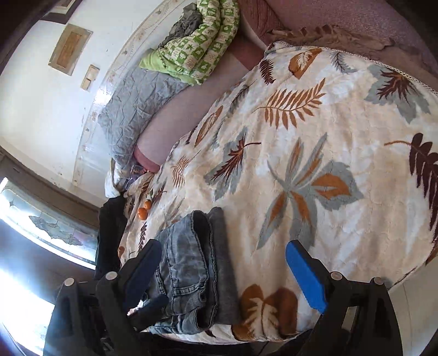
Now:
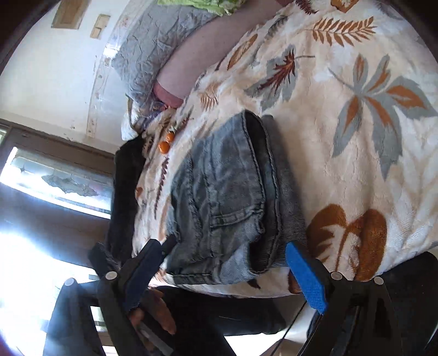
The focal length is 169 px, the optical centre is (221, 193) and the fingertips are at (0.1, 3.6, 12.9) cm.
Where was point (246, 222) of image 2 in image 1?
[195, 294]
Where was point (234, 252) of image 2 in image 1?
[188, 313]
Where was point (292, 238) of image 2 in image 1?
[225, 307]
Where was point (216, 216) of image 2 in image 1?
[176, 288]
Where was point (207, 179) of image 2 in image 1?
[169, 261]
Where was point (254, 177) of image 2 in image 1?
[201, 263]
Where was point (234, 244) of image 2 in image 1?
[188, 308]
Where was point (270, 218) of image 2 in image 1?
[211, 292]
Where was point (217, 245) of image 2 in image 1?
[178, 307]
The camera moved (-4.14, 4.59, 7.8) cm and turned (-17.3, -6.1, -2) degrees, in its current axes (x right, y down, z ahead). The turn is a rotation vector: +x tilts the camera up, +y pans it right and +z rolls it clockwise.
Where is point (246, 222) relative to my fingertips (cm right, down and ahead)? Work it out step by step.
Match in image 1: (195, 294)
Lens distortion: too large to triangulate
Depth by eye ≈ 16.3 cm
Right of the camera = (x - centre x) · depth / focal length = (246 - 221) · 16.3 / 169 = 2.4 cm
Down from the camera = (y - centre y) · depth / focal length = (222 - 193) · 16.3 / 169 = 2.8 cm
From the fingertips = (right, down, depth) - fingertips = (2.4, 2.8, 16.3) - (0.1, 3.6, 12.9) = (2.3, -0.8, 3.4) cm
Between the fingers? no
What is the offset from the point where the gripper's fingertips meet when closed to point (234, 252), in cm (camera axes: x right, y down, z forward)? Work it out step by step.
Match in image 1: (188, 313)
Lens distortion: too large to triangulate
Depth by eye ≈ 16.2 cm
Right of the camera ≈ 1.3 cm
Down from the camera ≈ 5.9 cm
From the fingertips = (right, down, depth) - fingertips = (1.3, 5.9, 16.2) - (0.1, 3.6, 12.9) = (1.2, 2.3, 3.3) cm
Between the fingers? no
